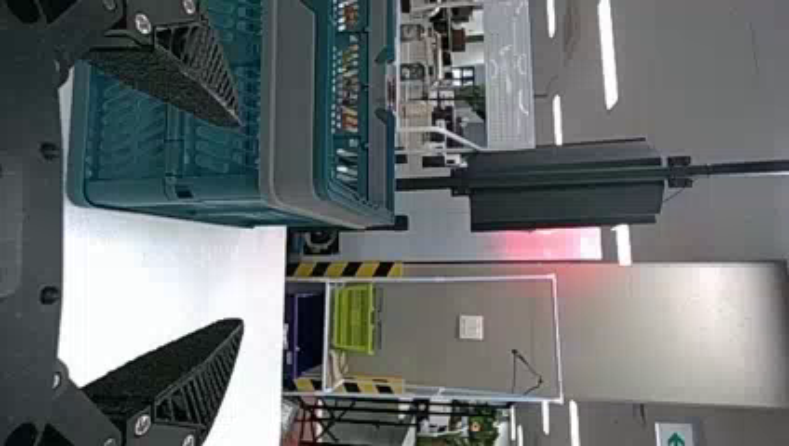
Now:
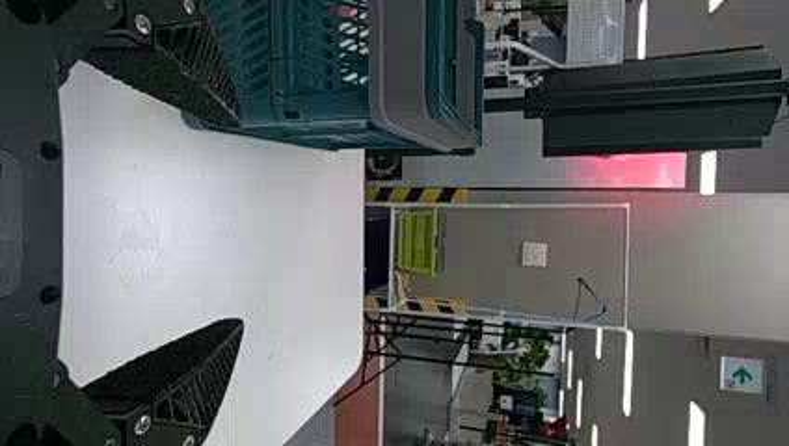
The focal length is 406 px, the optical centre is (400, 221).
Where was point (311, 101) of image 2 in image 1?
[204, 181]
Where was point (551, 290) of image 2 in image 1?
[489, 364]
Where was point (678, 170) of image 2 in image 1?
[595, 243]
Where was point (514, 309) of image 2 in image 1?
[454, 385]
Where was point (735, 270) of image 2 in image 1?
[653, 336]
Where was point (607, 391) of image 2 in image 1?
out of view
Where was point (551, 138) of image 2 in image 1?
[478, 214]
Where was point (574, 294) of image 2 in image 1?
[510, 367]
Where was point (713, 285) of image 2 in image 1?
[636, 351]
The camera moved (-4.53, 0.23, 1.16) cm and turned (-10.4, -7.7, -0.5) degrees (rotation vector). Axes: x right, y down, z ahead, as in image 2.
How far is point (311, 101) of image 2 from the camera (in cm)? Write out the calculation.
In image 1: (204, 181)
Lens distortion: small
With the camera's turn undone = (204, 181) rotated by (10.4, 7.7, 0.5) degrees = (263, 107)
Parallax in x = 263 - 311 = -48 px
Pixels from centre = 263 - 400 = -137 px
Depth = (focal length · move right - pixels from centre · move ahead) / parallax = (406 · (-4.53) - (-137) · 1.16) / (-48) = (-1839.18 - (-158.92)) / (-48) = -1680.26 / (-48) = 35.0 cm
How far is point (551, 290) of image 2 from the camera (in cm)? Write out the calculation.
In image 1: (489, 364)
Lens distortion: small
With the camera's turn undone = (489, 364) rotated by (10.4, 7.7, 0.5) degrees = (542, 290)
Parallax in x = 542 - 551 = -9 px, too small to triangulate
Depth by eye ≈ 213.6 cm
